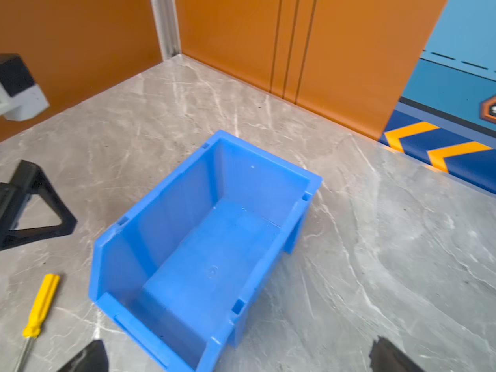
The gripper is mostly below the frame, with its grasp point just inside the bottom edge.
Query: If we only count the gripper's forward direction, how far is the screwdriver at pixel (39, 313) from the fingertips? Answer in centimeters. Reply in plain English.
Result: The along-axis distance from the fingertips to the screwdriver at pixel (39, 313) works out to 16.4 centimeters.
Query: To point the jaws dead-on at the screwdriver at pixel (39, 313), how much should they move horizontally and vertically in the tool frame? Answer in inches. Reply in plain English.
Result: The alignment correction needed for the screwdriver at pixel (39, 313) in the tool frame is 9.2 inches left and 6.5 inches down.
